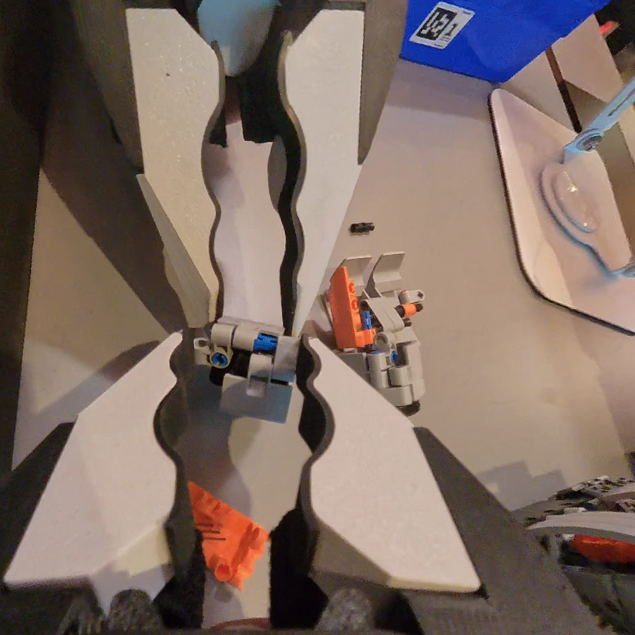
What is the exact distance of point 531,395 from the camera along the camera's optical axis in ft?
1.012

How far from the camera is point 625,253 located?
1.531 feet

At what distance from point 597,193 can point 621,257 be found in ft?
0.232

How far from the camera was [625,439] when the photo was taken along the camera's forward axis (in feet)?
1.147

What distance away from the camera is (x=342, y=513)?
70 mm

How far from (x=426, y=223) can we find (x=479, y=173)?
0.101 metres

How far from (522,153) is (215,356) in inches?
15.49

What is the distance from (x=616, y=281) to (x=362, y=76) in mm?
385

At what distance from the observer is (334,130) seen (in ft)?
0.479

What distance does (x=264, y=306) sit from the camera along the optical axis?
0.217m

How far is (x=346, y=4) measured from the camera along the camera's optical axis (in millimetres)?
140

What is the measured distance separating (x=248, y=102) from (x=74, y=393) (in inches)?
4.93

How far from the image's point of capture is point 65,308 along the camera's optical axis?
0.160 m

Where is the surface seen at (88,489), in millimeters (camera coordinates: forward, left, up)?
(66, 41, -31)

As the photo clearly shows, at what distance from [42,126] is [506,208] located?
1.124ft

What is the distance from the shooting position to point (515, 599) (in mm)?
61

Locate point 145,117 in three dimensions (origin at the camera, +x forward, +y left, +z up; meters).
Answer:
(0.126, 0.052, 0.058)

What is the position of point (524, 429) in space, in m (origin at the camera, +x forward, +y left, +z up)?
(0.290, -0.128, -0.076)
